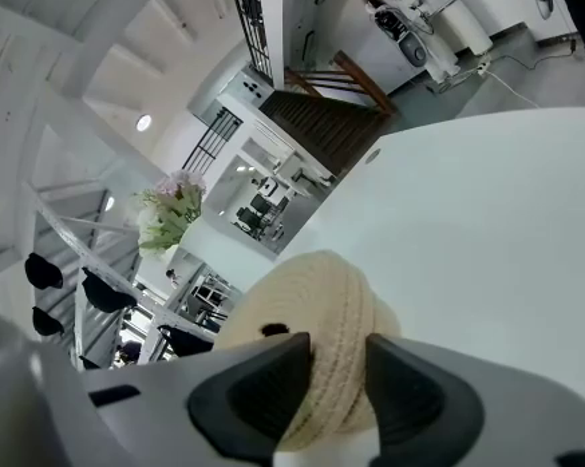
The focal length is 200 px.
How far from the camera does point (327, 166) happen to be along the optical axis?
112.14 inches

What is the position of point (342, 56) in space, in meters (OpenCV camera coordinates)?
(0.585, -2.581, 2.347)

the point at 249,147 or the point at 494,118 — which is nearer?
the point at 494,118

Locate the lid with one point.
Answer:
(319, 341)

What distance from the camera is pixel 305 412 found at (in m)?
0.094

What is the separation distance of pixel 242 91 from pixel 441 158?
286.39 inches

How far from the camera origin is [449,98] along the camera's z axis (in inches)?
57.06

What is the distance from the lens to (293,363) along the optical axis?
0.097m

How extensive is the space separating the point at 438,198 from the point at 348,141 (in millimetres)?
3221

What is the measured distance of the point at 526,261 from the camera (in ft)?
0.255

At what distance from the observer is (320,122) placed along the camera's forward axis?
12.020ft

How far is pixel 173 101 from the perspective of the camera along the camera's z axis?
5.147 m

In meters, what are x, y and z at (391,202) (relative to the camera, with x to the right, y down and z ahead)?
(0.149, -0.048, 0.280)

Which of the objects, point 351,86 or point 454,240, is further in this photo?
point 351,86

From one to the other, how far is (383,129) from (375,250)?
9.667 ft

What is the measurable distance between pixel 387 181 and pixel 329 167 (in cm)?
268.6

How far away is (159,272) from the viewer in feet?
17.077

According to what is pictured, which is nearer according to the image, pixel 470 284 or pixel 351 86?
pixel 470 284
